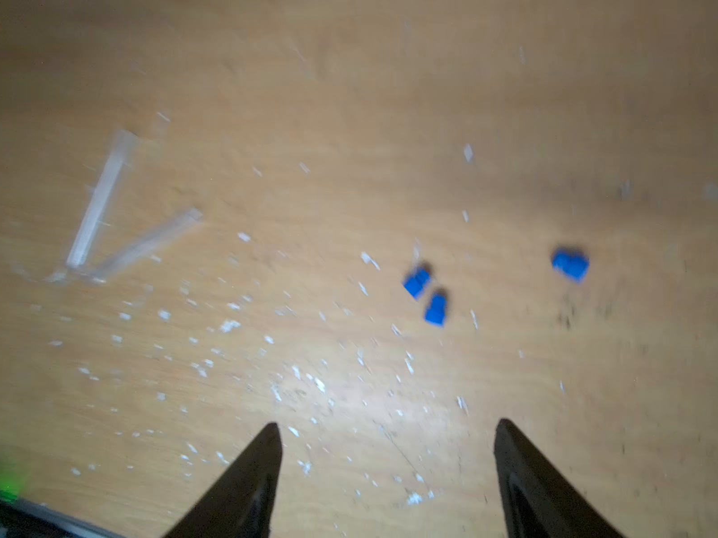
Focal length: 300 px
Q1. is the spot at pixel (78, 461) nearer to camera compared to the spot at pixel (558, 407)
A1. No.

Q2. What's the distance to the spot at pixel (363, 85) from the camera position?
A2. 24.4cm.

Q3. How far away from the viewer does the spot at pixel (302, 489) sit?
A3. 27.8cm.

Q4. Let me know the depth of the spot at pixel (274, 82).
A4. 26.7cm.

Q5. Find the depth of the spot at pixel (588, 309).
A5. 20.2cm.

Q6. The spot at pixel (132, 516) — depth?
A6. 34.1cm.

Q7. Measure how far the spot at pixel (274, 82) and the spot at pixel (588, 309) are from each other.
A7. 30.2cm.

